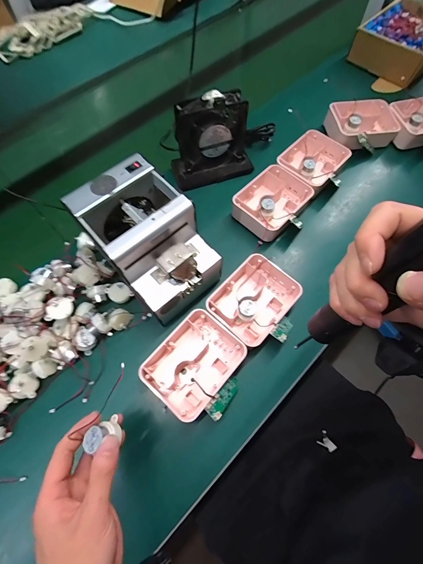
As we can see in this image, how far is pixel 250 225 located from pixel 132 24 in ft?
2.69

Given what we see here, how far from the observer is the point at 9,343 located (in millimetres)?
364

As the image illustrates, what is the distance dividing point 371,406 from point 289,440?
0.16 metres

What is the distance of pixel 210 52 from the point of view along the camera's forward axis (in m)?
0.95

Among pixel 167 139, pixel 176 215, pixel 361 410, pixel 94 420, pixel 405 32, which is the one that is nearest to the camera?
pixel 94 420

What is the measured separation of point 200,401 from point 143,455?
0.391 ft

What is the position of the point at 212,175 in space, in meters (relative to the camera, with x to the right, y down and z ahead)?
(0.002, -0.215, 0.530)

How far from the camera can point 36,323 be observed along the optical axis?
0.39 meters

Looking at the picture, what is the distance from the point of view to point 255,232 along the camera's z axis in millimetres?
469

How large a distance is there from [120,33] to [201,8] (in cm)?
30.9

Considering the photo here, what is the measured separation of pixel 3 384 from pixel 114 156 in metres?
0.57

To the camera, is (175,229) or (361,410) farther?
(361,410)

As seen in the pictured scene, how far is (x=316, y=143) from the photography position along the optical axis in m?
0.53

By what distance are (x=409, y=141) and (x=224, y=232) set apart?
17.06 inches

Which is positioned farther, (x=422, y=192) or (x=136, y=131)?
(x=136, y=131)

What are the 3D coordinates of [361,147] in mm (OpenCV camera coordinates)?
(304, -273, 530)

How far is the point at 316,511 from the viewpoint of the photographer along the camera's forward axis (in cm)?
36.2

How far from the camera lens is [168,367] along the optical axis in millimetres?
392

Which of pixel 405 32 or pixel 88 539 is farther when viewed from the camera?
pixel 405 32

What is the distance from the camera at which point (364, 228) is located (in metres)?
0.17

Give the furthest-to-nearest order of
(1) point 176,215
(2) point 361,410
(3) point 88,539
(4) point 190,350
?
(2) point 361,410, (4) point 190,350, (1) point 176,215, (3) point 88,539

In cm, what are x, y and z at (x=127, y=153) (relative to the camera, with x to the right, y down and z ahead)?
(-22.4, -34.4, 70.2)

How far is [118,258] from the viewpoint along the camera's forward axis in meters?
0.31
